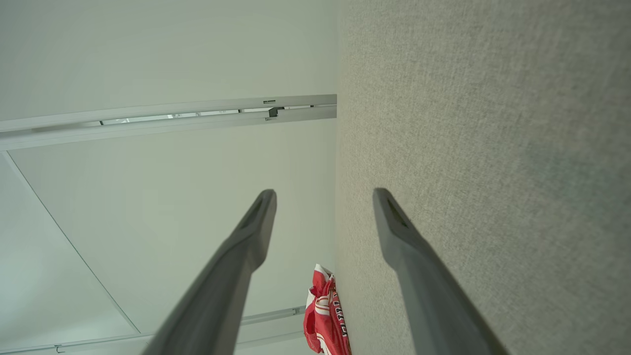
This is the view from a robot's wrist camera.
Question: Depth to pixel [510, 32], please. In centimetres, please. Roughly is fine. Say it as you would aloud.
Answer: ten centimetres

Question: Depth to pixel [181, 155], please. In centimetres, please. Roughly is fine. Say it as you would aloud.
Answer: sixty-eight centimetres

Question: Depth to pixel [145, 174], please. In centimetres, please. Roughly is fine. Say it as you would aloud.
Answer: sixty-eight centimetres

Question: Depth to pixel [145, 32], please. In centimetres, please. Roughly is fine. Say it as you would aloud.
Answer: fifty-two centimetres

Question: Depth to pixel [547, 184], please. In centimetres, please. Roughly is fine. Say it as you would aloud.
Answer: ten centimetres

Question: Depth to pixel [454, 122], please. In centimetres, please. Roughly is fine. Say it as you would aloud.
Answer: fourteen centimetres

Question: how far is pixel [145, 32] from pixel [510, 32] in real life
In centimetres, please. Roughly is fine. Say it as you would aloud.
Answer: sixty-eight centimetres

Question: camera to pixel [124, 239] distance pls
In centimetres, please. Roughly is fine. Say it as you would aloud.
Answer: seventy-seven centimetres

